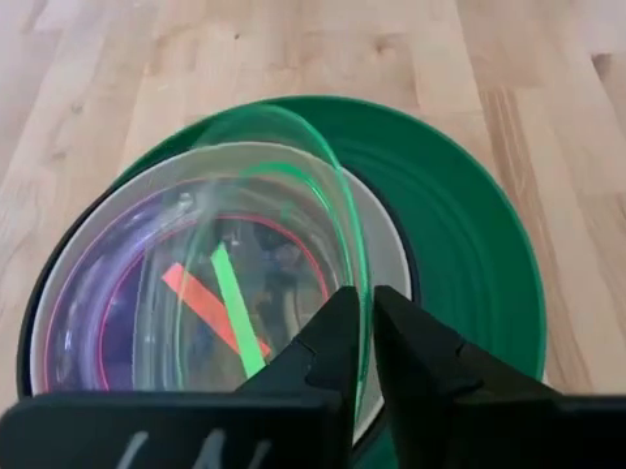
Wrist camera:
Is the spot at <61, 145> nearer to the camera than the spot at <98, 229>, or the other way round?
The spot at <98, 229>, it seems.
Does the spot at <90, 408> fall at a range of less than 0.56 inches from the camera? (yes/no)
No.
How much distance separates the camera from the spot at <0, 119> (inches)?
14.5 inches or so.
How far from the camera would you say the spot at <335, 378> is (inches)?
The camera is 2.4 inches from the spot at <335, 378>.
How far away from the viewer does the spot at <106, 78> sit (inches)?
Depth: 14.9 inches.
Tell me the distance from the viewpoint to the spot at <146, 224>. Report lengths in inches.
It's 9.3 inches away.
